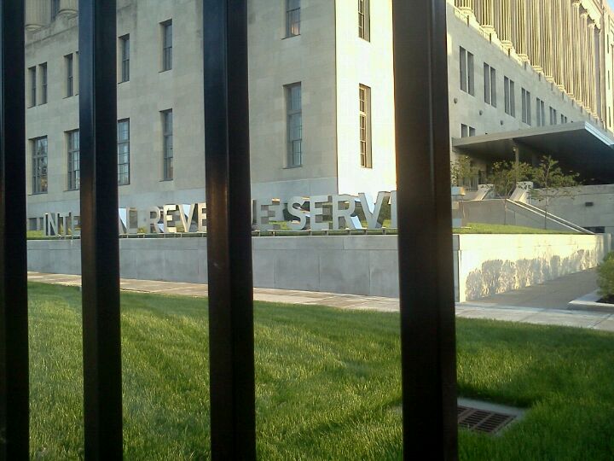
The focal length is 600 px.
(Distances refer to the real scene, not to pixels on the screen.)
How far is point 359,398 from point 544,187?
2868 cm

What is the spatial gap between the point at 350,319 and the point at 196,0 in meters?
21.9

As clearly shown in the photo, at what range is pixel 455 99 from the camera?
32594 millimetres

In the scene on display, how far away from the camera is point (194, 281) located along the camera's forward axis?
60.0 ft

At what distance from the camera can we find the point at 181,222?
21.0 meters

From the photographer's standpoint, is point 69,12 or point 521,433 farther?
point 69,12

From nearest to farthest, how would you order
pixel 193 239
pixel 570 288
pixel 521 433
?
1. pixel 521 433
2. pixel 570 288
3. pixel 193 239

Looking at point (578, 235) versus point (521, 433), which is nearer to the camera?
point (521, 433)

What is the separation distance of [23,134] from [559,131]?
3296 cm

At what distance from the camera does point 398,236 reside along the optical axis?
4.07ft

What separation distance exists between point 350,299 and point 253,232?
225 inches

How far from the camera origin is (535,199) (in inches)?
1176

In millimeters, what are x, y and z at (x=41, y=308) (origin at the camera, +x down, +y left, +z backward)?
(1346, 4582, -10352)

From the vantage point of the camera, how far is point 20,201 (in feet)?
7.73

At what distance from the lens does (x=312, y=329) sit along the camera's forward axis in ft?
26.8

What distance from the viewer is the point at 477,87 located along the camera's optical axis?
1393 inches

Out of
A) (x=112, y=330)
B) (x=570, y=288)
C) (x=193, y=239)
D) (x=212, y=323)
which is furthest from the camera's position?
(x=193, y=239)

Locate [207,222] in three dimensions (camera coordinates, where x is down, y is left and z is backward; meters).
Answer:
(-0.02, 0.26, -1.59)

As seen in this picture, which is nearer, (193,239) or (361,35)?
(193,239)

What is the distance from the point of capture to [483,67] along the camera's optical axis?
36.3 metres

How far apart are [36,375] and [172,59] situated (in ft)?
81.5

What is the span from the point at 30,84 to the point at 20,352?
125 feet

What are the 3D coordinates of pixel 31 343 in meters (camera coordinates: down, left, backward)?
(1.38, 3.37, -7.34)
